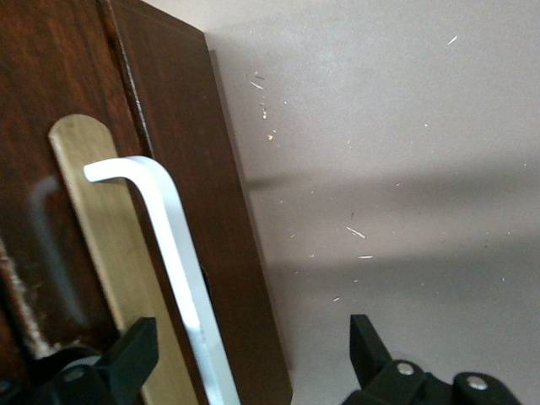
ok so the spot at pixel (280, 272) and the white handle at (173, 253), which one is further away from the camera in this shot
That's the spot at pixel (280, 272).
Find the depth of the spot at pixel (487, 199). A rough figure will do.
It's roughly 23 centimetres from the lens.
